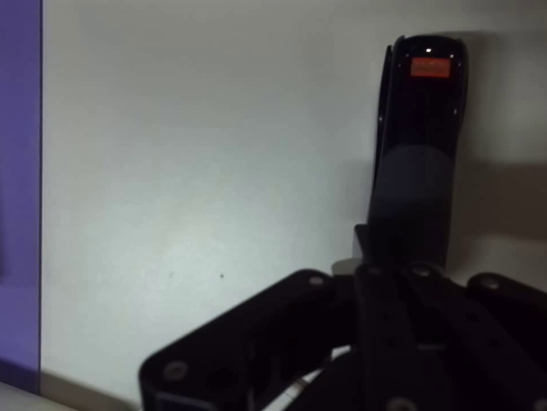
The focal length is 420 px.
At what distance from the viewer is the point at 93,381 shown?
273 millimetres

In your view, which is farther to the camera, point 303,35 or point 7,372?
point 7,372

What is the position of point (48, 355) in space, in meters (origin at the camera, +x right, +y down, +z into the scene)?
(-0.144, 0.096, 0.278)

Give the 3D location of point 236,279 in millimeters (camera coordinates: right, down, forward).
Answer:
(-22, 44, 248)

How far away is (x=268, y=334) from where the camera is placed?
0.326 feet

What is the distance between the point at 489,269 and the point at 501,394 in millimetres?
166

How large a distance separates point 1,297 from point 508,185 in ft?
1.025

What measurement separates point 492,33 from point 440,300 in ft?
0.550

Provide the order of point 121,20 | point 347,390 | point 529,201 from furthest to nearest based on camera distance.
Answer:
1. point 121,20
2. point 529,201
3. point 347,390

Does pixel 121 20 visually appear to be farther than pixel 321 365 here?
Yes

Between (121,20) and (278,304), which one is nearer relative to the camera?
(278,304)

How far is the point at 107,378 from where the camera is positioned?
0.890ft

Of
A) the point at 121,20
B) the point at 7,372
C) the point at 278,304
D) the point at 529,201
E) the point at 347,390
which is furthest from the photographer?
the point at 7,372

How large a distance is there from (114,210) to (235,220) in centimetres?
7.5

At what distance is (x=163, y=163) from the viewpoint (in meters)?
0.249

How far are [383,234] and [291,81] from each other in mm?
112

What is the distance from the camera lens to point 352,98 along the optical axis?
0.224 m

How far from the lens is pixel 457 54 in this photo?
6.83 inches

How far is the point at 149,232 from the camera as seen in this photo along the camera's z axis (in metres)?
0.255

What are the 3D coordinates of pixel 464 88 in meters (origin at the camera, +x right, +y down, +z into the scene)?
(0.083, -0.051, 0.178)

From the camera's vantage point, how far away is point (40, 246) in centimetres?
27.0

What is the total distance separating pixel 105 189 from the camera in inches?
10.14

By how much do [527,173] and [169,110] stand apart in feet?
0.652
